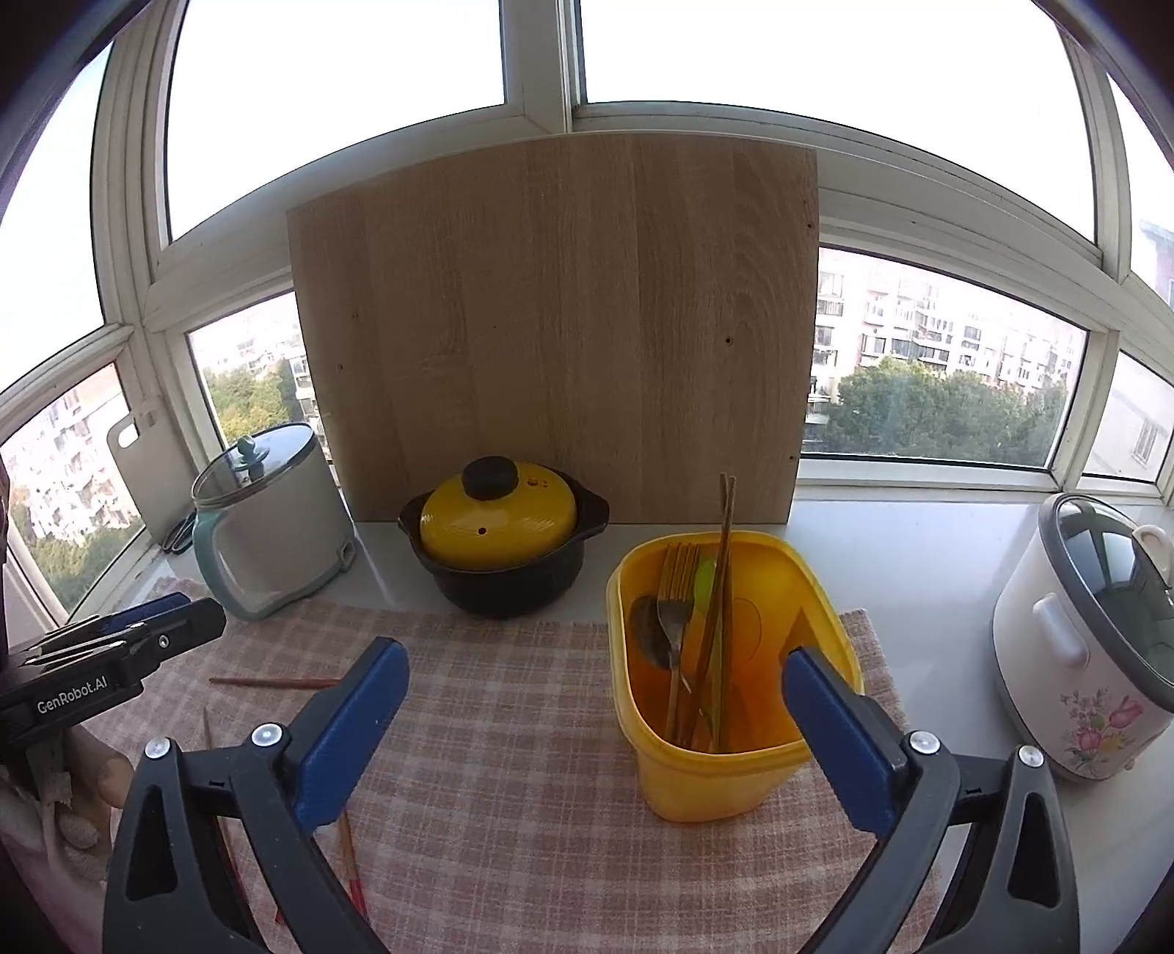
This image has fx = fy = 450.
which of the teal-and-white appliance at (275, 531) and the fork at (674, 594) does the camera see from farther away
The farther one is the teal-and-white appliance.
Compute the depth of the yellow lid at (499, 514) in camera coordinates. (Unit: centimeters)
36.9 centimeters.
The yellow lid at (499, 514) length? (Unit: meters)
About 0.141 meters, I think.
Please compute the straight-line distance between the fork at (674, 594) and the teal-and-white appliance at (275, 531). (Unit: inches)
15.1 inches
